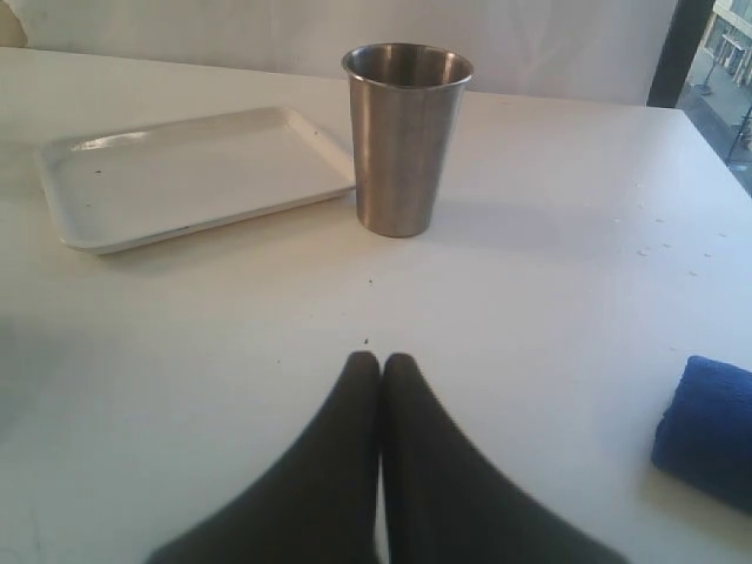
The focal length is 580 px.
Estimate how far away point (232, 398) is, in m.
0.322
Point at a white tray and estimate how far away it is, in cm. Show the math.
Position in the image: (188, 173)
Endpoints: (47, 202), (344, 152)
Size in the image = √((344 − 47)² + (202 − 152)²) = 301 px
Real size ≈ 24.9 cm
Depth = focal length × real size ÷ size in the image = 580 × 24.9 ÷ 301 = 48.0 cm
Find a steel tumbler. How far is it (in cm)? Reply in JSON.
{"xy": [402, 134], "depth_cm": 38.2}
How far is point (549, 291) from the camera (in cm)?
41.0
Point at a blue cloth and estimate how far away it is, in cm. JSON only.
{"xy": [706, 429], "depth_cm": 27.0}
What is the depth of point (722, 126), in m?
2.311
